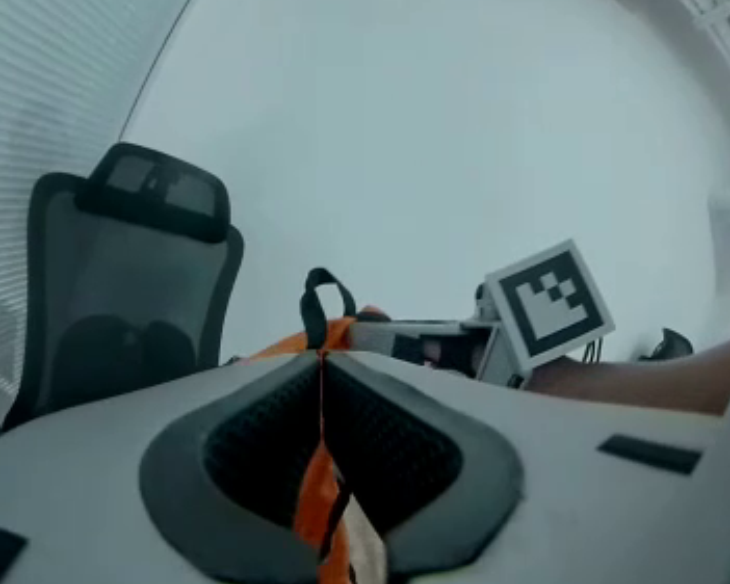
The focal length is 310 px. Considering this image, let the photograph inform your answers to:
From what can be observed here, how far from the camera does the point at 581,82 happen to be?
102.0cm

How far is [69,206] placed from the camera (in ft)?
1.513

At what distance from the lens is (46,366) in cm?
44.4

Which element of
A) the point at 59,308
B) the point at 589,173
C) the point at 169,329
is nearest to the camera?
the point at 59,308

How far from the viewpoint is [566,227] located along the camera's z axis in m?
1.123

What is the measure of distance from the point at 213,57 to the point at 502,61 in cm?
103.3

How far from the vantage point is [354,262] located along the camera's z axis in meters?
0.952

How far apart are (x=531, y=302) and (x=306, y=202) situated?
0.786m

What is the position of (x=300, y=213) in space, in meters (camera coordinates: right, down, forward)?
(-0.187, -0.226, 0.881)

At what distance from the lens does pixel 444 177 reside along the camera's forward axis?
0.959 m

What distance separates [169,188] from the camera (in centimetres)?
61.7

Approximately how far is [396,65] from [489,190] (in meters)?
0.526

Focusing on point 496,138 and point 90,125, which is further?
point 496,138

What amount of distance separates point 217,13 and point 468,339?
1.091m

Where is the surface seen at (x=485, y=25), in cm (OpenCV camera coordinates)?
(50.1, -95.0, 87.9)

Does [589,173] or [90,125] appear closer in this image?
[90,125]

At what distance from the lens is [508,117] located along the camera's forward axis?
973 mm

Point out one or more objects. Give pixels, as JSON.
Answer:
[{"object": "tag", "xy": [331, 528]}]
